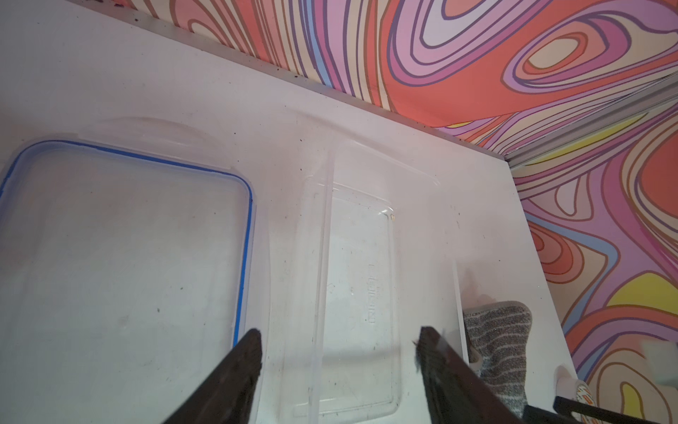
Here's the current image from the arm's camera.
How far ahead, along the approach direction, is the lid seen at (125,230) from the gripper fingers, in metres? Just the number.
0.089

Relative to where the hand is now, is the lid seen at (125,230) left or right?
left

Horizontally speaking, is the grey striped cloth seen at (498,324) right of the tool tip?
Yes.

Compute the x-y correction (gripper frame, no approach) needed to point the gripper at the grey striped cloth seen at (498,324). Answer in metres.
0.214 to the right, 0.188 down

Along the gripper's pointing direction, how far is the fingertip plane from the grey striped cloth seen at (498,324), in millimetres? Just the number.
158

